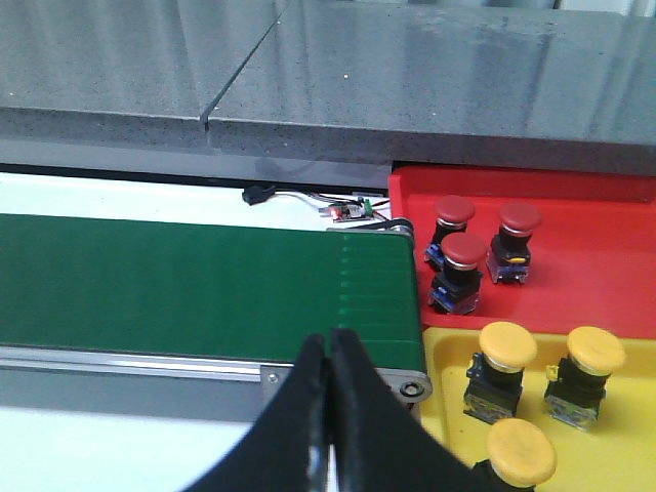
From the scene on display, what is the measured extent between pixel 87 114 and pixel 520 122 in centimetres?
49.9

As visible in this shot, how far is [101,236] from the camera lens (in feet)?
1.447

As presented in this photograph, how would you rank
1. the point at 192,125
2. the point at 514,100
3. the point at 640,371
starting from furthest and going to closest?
the point at 514,100 → the point at 192,125 → the point at 640,371

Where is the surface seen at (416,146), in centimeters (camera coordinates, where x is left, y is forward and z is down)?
(-10.4, 57.3, -10.0)

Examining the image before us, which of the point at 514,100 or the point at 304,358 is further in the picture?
the point at 514,100

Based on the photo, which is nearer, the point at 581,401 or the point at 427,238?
the point at 581,401

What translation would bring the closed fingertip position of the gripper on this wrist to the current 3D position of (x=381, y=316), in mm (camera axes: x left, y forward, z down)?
(-39, 255, 28)

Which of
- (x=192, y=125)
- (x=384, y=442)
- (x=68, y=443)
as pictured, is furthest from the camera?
(x=192, y=125)

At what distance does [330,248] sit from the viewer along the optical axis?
43.3cm

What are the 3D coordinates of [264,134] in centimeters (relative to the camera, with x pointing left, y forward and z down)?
(6.9, 58.5, -11.5)

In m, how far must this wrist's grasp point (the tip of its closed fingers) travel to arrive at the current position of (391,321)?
0.256

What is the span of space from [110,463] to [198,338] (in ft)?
0.348

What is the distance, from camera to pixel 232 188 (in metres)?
0.642

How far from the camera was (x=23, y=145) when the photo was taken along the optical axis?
2.092 ft

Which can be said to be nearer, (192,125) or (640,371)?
(640,371)

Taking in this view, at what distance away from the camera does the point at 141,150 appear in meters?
0.624

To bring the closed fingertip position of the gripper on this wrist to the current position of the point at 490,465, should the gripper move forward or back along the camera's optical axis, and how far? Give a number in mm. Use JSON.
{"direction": "forward", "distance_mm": 182}

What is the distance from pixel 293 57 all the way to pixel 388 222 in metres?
0.399

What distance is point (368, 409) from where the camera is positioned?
0.262 ft

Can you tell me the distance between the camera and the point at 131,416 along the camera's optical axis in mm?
384

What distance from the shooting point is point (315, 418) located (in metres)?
0.078

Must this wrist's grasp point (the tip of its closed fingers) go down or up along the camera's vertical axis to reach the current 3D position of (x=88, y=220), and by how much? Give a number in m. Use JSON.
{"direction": "up", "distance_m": 0.044}

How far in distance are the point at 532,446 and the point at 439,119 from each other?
0.394 m

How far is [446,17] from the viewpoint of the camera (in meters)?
0.952

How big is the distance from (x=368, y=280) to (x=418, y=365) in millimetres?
88

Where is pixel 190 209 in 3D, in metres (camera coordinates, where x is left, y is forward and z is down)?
(0.161, 0.604, -0.030)

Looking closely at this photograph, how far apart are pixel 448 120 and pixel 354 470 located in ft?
1.840
